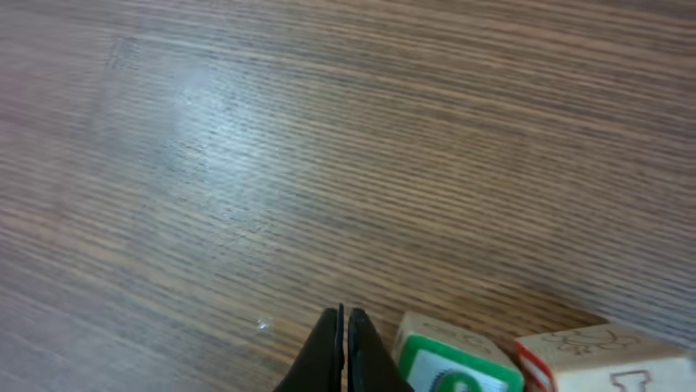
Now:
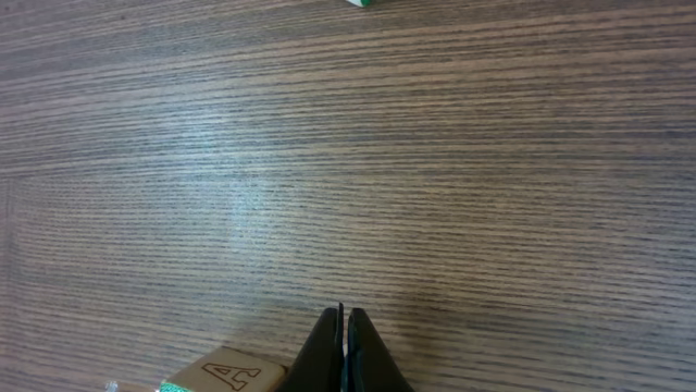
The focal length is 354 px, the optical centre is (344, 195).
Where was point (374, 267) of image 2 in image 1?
[648, 269]
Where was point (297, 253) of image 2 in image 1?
[554, 230]
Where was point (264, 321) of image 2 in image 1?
[493, 296]
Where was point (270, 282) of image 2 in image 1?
[511, 254]
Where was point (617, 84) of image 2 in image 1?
out of view
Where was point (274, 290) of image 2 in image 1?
[515, 264]
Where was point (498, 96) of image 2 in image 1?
out of view
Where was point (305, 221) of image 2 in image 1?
[572, 199]
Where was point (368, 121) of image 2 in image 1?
[676, 113]
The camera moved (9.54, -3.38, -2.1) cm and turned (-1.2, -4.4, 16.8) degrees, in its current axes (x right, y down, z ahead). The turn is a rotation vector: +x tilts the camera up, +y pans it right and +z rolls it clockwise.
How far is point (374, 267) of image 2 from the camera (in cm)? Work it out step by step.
Same point in image 1: (648, 269)
Lens distortion: small
With the camera's turn undone = (648, 269) rotated by (1.2, 4.4, -16.8) degrees = (706, 165)
Disparity in x = 706 - 374 = 332 px
Pixels from centre = 706 - 344 = 362 px
Depth = (focal length * move right - pixels from centre * move ahead) / disparity = (354 * 9.54 - 362 * (-2.1)) / 332 = (3377.16 - (-760.2)) / 332 = 4137.36 / 332 = 12.5 cm
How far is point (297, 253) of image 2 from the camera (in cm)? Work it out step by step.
Same point in image 1: (554, 230)
Lens distortion: small
With the camera's turn undone = (554, 230) rotated by (1.2, 4.4, -16.8) degrees = (592, 155)
Disparity in x = 592 - 297 = 295 px
Pixels from centre = 592 - 344 = 248 px
Depth = (focal length * move right - pixels from centre * move ahead) / disparity = (354 * 9.54 - 248 * (-2.1)) / 295 = (3377.16 - (-520.8)) / 295 = 3897.96 / 295 = 13.2 cm
